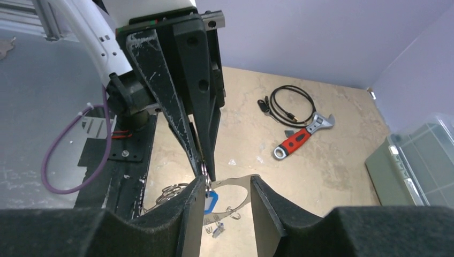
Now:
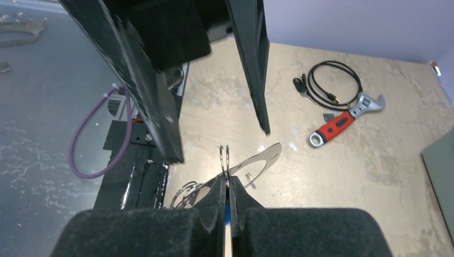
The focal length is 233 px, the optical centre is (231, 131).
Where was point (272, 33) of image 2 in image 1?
[236, 60]
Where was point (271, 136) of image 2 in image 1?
[240, 151]
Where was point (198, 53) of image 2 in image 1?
moved
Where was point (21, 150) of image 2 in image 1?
out of view
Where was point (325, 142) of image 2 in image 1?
[287, 155]
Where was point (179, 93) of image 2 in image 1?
[154, 113]
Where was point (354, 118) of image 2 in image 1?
[310, 134]
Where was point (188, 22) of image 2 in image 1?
moved
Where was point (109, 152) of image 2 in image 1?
[84, 169]
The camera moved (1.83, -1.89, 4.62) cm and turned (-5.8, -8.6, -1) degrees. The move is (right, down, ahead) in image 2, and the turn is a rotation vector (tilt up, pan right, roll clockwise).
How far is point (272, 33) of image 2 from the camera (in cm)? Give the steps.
In image 1: (236, 60)
Lens distortion: small
Without the rotation = (236, 60) rotated by (5.8, 8.6, 1) degrees = (274, 32)
Shift in x = 274 - 272 = 2 px, too small to triangulate
Estimated depth ≈ 66.3 cm
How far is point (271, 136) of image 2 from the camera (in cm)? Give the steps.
In image 1: (240, 151)
Lens distortion: small
Without the rotation = (240, 151) rotated by (5.8, 8.6, 1) degrees = (275, 128)
Shift in y = 128 - 136 = -8 px, too small to triangulate
Estimated depth ≈ 50.5 cm
